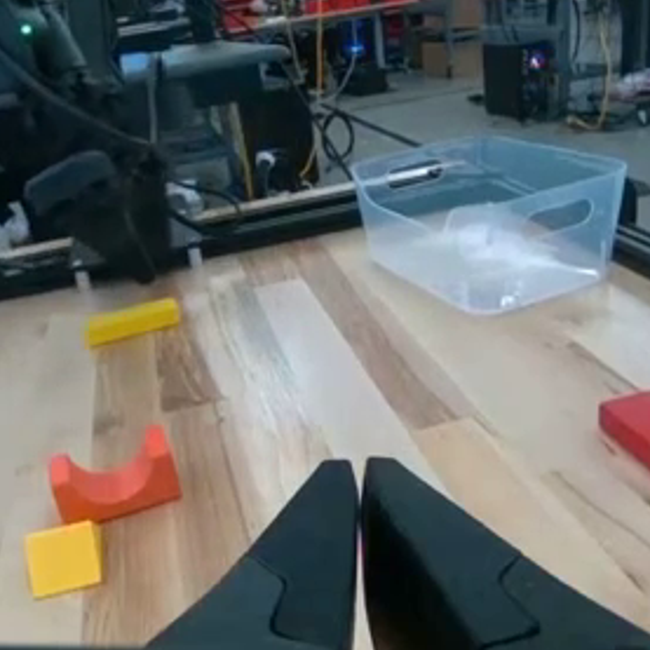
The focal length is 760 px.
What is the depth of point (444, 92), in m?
5.582
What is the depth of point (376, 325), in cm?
55.5
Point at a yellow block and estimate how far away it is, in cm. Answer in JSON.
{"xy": [66, 569], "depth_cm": 34.7}
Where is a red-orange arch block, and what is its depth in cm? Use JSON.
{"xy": [97, 496], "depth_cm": 38.4}
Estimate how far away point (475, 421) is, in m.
0.423
